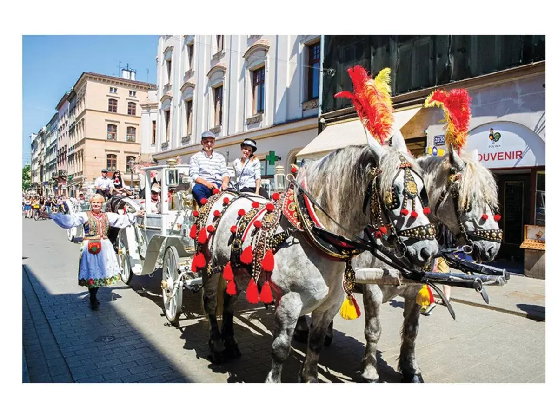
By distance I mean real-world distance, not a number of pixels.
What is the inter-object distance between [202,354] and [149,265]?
7.21 ft

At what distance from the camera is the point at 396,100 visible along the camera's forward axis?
913 cm

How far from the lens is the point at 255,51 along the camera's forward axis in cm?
1308

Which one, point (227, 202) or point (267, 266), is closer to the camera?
point (267, 266)

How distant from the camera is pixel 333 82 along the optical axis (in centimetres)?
1091

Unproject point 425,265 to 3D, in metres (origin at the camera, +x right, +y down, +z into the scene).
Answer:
(0.82, 0.32, 2.13)

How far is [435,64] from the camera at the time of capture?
821cm

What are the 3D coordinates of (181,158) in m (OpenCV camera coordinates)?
(-4.29, -2.23, 16.83)

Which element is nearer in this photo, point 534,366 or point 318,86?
point 534,366

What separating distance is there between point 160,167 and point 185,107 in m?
10.8

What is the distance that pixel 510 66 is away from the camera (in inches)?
278

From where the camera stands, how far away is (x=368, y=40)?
950 cm

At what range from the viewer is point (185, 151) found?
651 inches

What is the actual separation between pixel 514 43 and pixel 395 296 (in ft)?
19.9

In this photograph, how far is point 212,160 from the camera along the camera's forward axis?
14.4 feet

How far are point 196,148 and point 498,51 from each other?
11200 mm

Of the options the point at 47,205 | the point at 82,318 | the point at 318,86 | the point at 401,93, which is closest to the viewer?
the point at 82,318

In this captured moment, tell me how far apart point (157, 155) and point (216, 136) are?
5.38 m

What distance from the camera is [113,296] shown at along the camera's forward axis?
235 inches

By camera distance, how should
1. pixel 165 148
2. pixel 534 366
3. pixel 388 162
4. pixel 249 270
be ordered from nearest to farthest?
pixel 388 162 < pixel 249 270 < pixel 534 366 < pixel 165 148

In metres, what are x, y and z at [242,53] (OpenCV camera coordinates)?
(-1.30, -5.56, 13.68)

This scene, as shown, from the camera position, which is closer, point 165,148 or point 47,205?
point 47,205

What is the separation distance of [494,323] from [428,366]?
1.86 m
